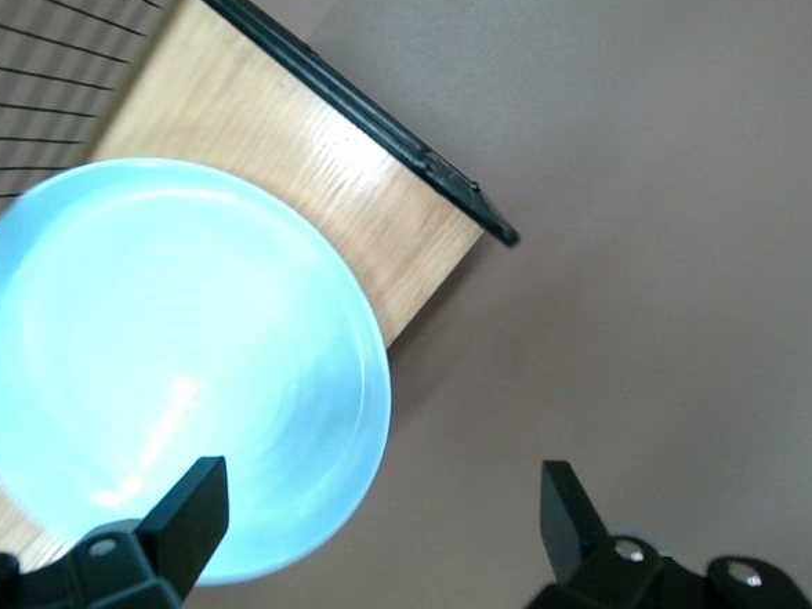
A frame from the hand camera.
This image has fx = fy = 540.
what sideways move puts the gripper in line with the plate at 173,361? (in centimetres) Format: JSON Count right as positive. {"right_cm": -10}
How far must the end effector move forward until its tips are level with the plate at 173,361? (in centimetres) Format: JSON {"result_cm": 7}
